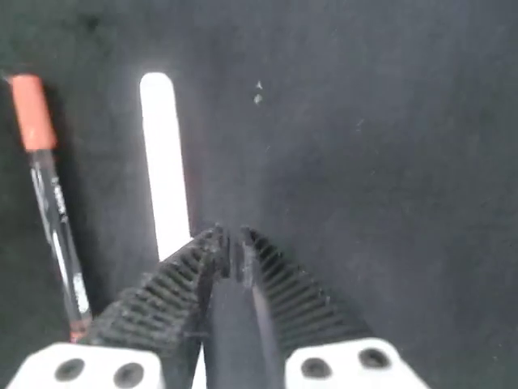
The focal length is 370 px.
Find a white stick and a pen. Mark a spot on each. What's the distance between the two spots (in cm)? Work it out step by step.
White stick: at (166, 162), depth ~ 13.9 cm
Pen: at (48, 195), depth ~ 13.6 cm
Gap across the image ~ 4.4 cm
Depth gap = 13.9 - 13.6 = 0.3 cm
Total distance = sqrt(gap across the image**2 + depth gap**2) = sqrt(4.4**2 + 0.3**2) = 4.4 cm
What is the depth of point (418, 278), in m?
0.151
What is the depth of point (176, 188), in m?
0.142
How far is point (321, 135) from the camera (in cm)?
13.8
